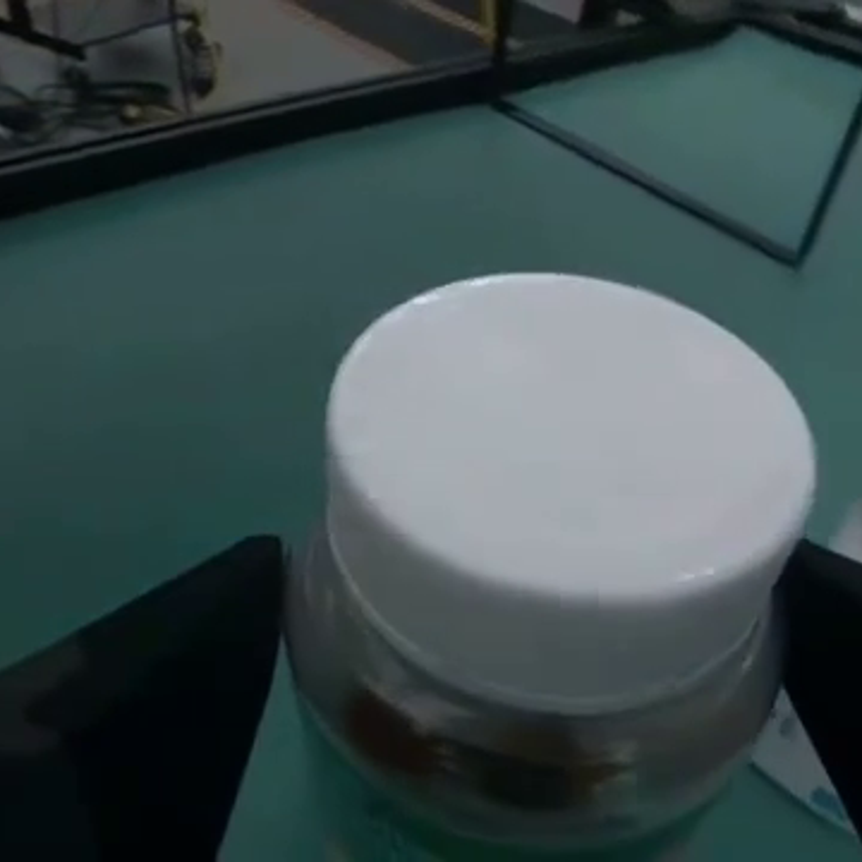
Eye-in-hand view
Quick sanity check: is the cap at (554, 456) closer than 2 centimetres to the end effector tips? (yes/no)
no

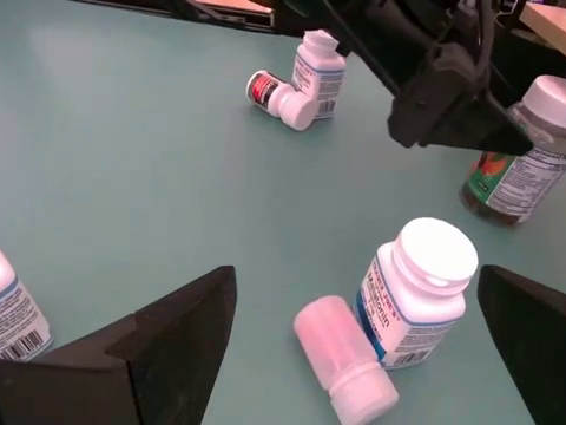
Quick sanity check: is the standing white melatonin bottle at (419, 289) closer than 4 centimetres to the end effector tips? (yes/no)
no

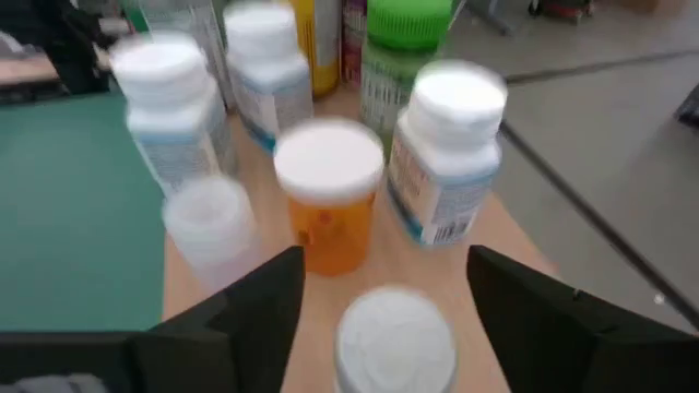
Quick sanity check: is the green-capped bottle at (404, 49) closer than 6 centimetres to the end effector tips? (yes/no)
no

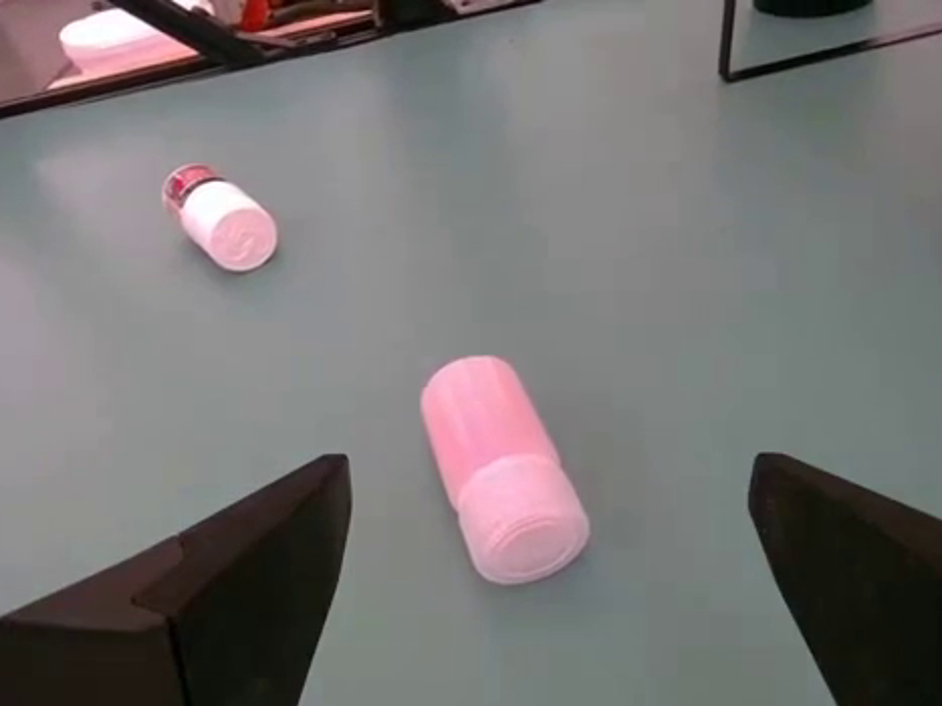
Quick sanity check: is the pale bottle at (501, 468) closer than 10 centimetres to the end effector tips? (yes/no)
yes

